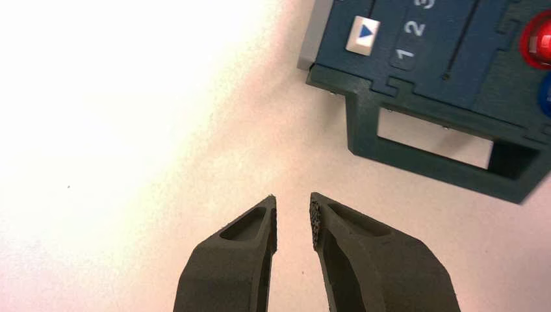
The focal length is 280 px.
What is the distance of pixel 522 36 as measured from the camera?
0.159m

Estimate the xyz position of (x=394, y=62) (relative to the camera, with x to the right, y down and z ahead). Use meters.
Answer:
(0.071, -0.057, 0.166)

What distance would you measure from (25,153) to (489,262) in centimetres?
49.2

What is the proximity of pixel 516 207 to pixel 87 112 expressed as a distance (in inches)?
16.93

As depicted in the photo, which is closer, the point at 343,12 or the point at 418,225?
the point at 343,12

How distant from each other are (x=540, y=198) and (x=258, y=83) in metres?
0.289

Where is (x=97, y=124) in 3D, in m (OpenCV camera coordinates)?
(-0.176, -0.033, 0.278)

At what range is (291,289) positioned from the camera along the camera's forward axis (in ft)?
1.003

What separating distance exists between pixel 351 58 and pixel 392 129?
11.8 cm

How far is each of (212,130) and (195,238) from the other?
0.118m

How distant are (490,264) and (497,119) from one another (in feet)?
0.640

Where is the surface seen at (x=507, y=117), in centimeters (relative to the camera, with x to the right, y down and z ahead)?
(14.1, -2.4, 17.0)

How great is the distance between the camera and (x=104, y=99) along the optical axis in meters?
0.272

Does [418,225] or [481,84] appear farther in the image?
[418,225]

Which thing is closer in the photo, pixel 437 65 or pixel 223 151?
pixel 437 65

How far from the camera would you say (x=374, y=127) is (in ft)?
0.581

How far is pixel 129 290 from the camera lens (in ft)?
1.047

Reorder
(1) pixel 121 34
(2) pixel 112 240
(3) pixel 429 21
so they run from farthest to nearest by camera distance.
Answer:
(2) pixel 112 240 → (1) pixel 121 34 → (3) pixel 429 21

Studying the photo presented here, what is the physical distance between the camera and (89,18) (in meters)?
0.256

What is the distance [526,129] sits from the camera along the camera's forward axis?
0.170 m

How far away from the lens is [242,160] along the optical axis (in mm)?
277

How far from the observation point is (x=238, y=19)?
0.249m

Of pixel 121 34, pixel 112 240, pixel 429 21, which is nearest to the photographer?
pixel 429 21
